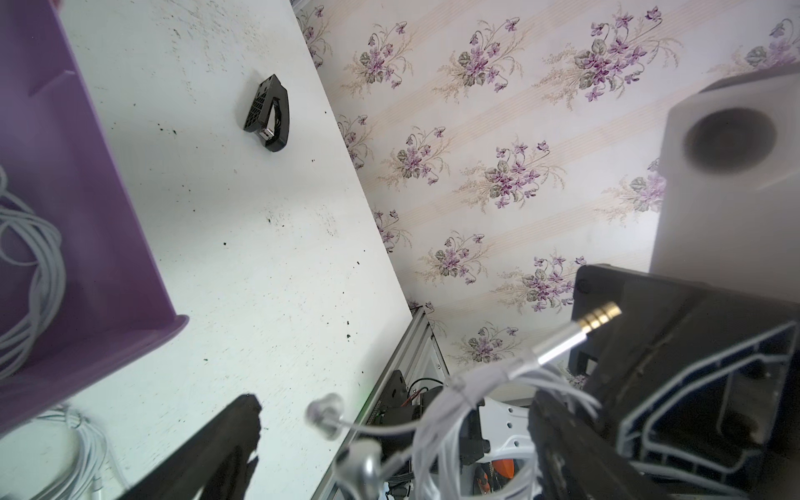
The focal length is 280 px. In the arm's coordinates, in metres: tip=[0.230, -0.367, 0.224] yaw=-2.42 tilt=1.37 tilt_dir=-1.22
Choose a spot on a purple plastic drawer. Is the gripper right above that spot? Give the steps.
Purple plastic drawer: at (118, 280)
Where the gripper would land: (102, 444)
Error right in the picture ≈ -0.056 m, after correcting for the viewing angle (in raw pixels, the point is right of the landing spot)
Error up in the picture ≈ 0.059 m
Picture right, in the arm's axes = (cos(yaw), sin(yaw)) = (cos(-2.42), sin(-2.42)) = (-0.751, -0.661)
Picture up, in the arm's axes = (-sin(yaw), cos(yaw)) = (0.661, -0.751)
Move = error right × picture right + error up × picture up = -0.056 × (-0.751, -0.661) + 0.059 × (0.661, -0.751) = (0.081, -0.007) m
New position = tip + move = (0.230, -0.367) + (0.081, -0.007) = (0.311, -0.374) m
Length of the move = √(0.081² + (-0.007)²) = 0.081 m
Lined up (within 0.02 m)? 0.081 ≥ 0.02, so no
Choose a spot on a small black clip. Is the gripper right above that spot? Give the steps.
Small black clip: at (268, 117)
Where the gripper would land: (102, 444)
Error right in the picture ≈ -0.013 m, after correcting for the viewing angle (in raw pixels, the point is right of the landing spot)
Error up in the picture ≈ 0.339 m
Picture right, in the arm's axes = (cos(yaw), sin(yaw)) = (cos(-2.42), sin(-2.42)) = (-0.751, -0.661)
Picture up, in the arm's axes = (-sin(yaw), cos(yaw)) = (0.661, -0.751)
Move = error right × picture right + error up × picture up = -0.013 × (-0.751, -0.661) + 0.339 × (0.661, -0.751) = (0.234, -0.246) m
New position = tip + move = (0.230, -0.367) + (0.234, -0.246) = (0.464, -0.613) m
Length of the move = √(0.234² + (-0.246)²) = 0.340 m
Lined up (within 0.02 m)? 0.340 ≥ 0.02, so no
